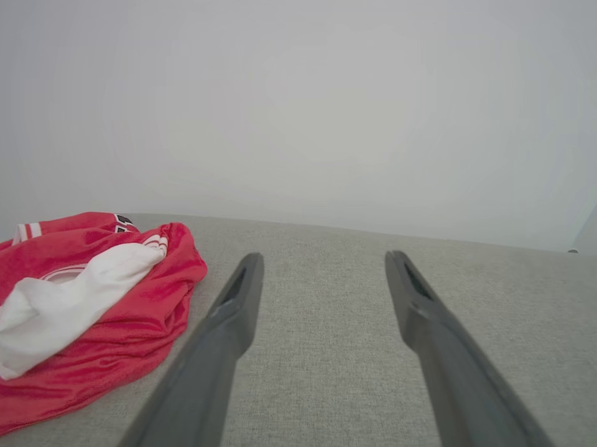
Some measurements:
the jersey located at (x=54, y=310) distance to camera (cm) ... 22
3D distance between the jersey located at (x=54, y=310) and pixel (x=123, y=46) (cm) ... 45
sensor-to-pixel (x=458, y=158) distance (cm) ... 57
